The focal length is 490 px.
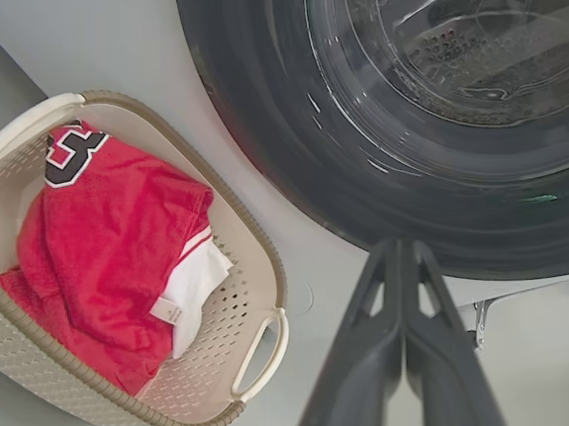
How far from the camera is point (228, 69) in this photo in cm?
39.3

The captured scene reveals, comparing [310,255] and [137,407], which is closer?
[137,407]

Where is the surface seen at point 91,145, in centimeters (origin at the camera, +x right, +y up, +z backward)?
(-15.0, 5.4, -42.6)

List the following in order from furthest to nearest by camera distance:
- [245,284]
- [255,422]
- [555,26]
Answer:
1. [255,422]
2. [245,284]
3. [555,26]

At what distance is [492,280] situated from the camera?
42.7 centimetres

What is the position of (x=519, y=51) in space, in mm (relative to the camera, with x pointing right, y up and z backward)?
(196, 137, -373)

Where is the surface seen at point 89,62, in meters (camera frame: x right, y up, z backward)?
(-0.171, 0.136, -0.477)

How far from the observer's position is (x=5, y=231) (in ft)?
1.39

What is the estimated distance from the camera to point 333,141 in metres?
0.41

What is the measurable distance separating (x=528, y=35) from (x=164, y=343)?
0.40 metres

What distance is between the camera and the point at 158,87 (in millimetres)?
466

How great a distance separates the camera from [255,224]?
1.620 feet

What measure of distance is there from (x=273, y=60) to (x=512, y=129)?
216mm

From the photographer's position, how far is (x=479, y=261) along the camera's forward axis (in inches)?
16.41

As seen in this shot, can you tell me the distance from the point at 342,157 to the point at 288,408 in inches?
18.93

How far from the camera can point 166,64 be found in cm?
45.0

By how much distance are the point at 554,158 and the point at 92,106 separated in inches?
15.48

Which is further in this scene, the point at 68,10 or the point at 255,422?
the point at 255,422

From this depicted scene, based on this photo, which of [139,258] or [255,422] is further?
[255,422]

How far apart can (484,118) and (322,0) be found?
17.4cm

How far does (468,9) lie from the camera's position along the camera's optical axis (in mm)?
374

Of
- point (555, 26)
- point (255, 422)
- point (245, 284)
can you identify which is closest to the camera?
point (555, 26)

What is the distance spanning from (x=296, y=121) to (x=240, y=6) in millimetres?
94
